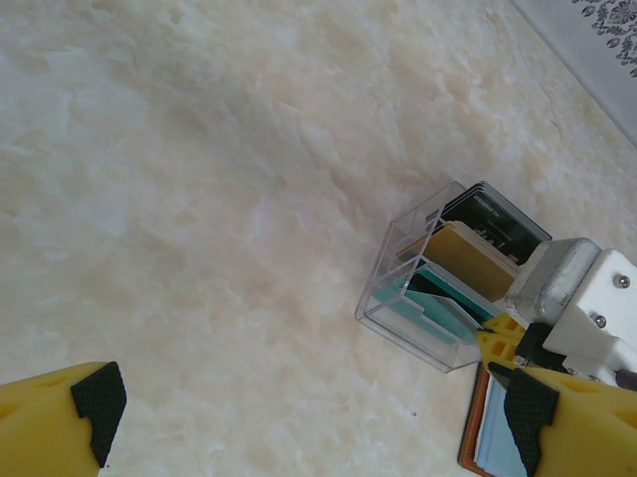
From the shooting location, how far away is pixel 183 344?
247 mm

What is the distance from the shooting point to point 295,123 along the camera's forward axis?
31.9cm

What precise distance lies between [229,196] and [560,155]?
0.44 meters

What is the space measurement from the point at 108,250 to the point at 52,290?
37mm

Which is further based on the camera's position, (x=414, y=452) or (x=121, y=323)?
(x=414, y=452)

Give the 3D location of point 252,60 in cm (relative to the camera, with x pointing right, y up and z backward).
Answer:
(-4.8, 14.6, -31.2)

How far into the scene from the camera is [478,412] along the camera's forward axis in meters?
0.34

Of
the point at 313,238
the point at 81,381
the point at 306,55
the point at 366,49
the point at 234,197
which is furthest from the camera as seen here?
the point at 366,49

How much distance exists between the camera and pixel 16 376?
0.20m

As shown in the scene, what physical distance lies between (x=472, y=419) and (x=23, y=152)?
15.14 inches

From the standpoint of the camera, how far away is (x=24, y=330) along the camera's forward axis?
210 millimetres

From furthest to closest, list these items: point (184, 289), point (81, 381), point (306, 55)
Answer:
point (306, 55)
point (184, 289)
point (81, 381)

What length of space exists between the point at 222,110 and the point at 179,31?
0.220 feet

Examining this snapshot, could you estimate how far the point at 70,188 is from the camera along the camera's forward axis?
23.5 centimetres

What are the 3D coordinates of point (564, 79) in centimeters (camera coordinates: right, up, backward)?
(35.2, 22.7, -53.9)

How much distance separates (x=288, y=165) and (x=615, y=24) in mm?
527

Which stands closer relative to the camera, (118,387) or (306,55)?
(118,387)

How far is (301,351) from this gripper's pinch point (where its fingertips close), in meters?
0.19

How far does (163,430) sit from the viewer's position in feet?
0.76

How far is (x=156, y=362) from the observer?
237 millimetres

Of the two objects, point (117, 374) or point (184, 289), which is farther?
point (184, 289)

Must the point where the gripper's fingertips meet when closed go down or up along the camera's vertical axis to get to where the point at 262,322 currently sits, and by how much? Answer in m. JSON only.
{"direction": "down", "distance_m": 0.022}

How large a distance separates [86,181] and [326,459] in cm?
24.5

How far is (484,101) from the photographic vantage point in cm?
44.3

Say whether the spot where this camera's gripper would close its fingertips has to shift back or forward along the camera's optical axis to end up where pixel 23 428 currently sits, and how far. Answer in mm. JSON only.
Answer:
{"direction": "back", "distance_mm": 30}

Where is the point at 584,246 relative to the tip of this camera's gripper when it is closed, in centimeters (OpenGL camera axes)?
(11.2, 3.2, -6.7)

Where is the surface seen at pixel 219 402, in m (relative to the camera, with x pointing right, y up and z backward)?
(-0.059, -0.103, -0.249)
